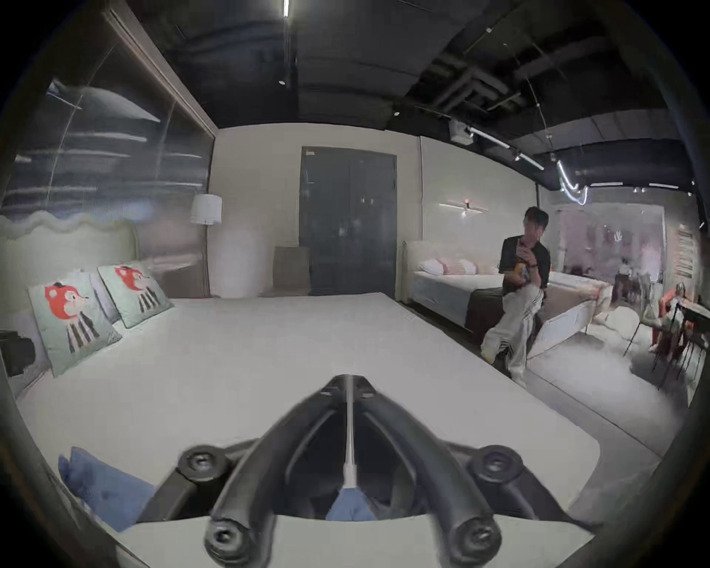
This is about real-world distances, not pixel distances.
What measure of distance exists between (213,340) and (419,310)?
2.57 m

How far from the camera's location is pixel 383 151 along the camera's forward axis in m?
2.80

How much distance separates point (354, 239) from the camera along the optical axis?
9.730 feet

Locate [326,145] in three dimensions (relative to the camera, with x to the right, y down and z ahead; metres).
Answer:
(-0.415, -2.039, 2.619)

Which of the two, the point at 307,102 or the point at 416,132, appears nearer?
the point at 307,102

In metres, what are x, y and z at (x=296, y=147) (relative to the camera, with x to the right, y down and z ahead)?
(-0.840, -1.977, 2.535)

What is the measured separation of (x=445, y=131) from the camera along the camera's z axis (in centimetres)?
295.8

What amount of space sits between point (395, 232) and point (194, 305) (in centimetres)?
274.4

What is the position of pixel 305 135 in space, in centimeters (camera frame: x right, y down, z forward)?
(-72.5, -219.8, 252.0)

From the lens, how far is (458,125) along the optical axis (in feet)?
9.06

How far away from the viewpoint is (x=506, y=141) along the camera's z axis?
2310 millimetres

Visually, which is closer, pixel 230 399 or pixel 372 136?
pixel 230 399

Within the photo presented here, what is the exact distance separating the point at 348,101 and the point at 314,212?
1616mm

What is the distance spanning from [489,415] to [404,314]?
708mm

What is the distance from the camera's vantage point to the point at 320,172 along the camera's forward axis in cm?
268.3

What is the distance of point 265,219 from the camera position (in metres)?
2.63

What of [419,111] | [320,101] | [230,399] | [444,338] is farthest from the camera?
[419,111]

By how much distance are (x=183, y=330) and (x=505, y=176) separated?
5.40 m

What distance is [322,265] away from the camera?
293.0cm

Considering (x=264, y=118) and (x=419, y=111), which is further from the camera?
(x=419, y=111)

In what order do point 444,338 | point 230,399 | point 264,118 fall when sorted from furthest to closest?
1. point 264,118
2. point 444,338
3. point 230,399

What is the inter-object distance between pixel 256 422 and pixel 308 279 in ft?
5.66

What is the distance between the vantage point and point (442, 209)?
3.16m
